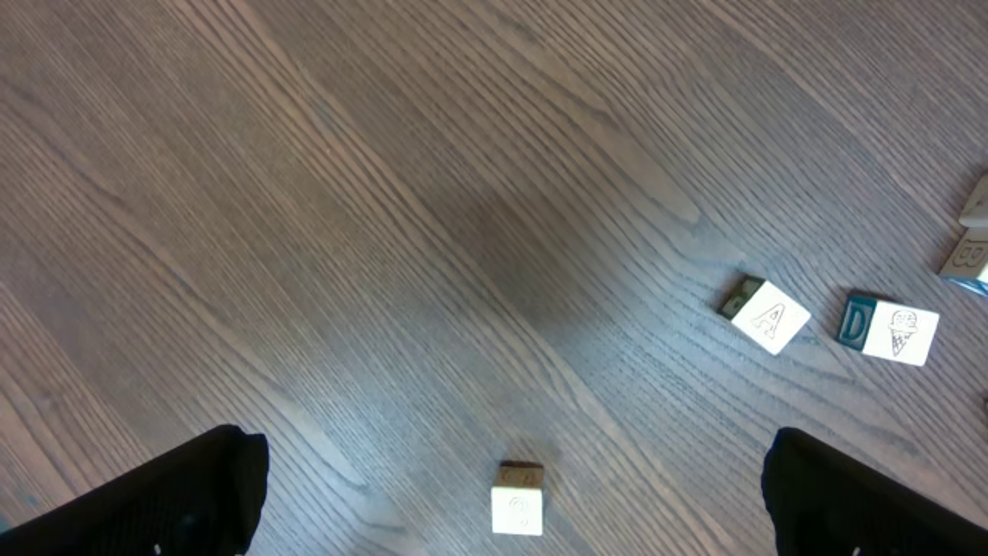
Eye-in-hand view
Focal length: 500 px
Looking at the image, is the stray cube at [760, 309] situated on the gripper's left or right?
right
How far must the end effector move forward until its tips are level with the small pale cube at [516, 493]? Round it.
around 14 cm
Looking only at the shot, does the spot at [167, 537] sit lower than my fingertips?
yes
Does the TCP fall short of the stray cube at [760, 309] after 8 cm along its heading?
yes
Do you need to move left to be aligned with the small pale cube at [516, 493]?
no
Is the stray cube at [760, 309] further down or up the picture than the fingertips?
up
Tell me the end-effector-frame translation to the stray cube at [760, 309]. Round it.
right: 14 cm, down: 6 cm, forward: 17 cm
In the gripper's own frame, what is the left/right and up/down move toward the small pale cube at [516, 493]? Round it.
right: 1 cm, down: 18 cm
